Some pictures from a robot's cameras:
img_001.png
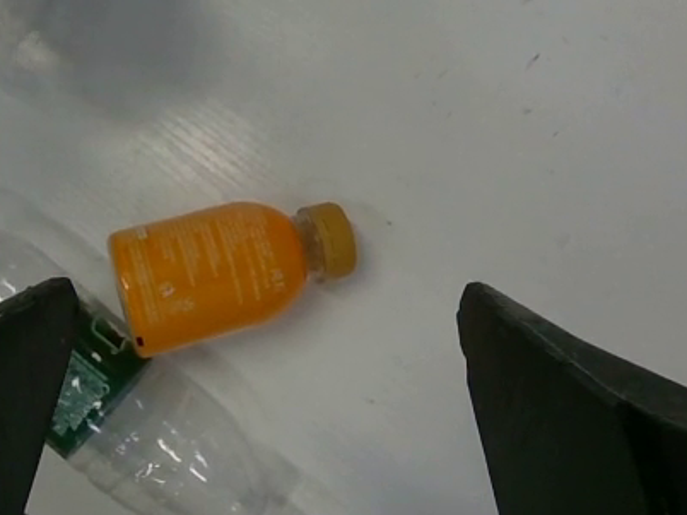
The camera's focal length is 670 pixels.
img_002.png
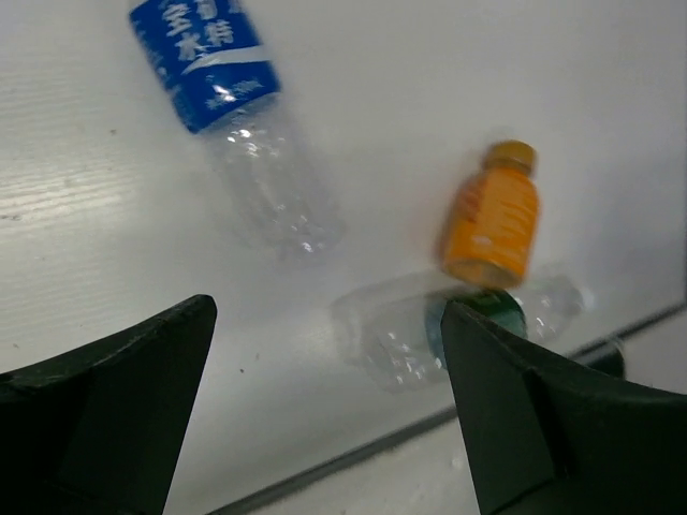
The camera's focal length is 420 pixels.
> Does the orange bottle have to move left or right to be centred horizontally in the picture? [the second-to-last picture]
right
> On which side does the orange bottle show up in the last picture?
right
